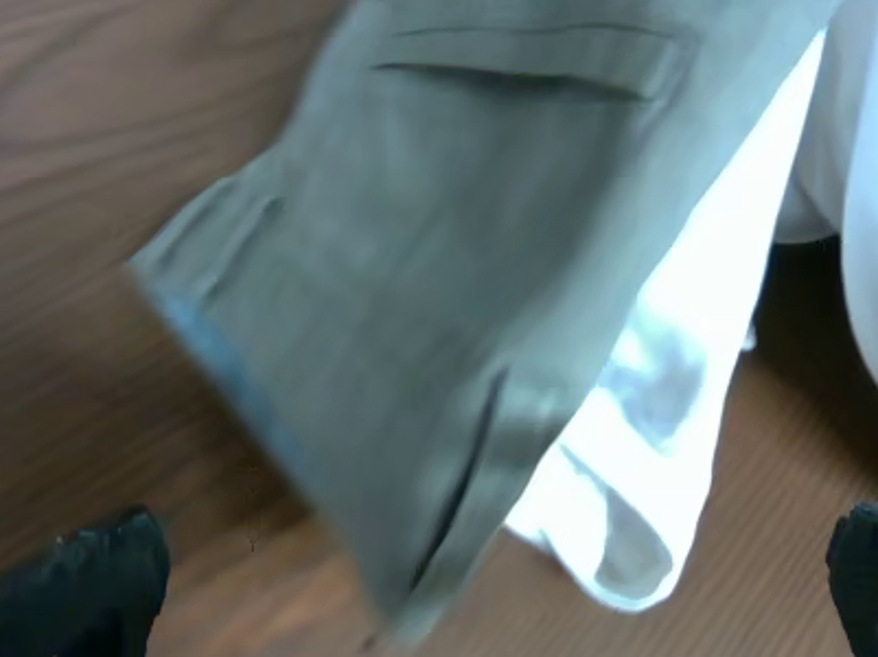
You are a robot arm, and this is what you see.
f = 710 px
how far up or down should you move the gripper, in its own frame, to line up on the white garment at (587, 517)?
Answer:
The TCP, moving up or down in the gripper's frame to center on the white garment at (587, 517), needs to go 11.9 cm down.
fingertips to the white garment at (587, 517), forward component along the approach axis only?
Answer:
The fingertips would come level with the white garment at (587, 517) after a forward move of 12.9 cm.
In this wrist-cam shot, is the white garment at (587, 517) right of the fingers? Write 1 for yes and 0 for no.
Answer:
1
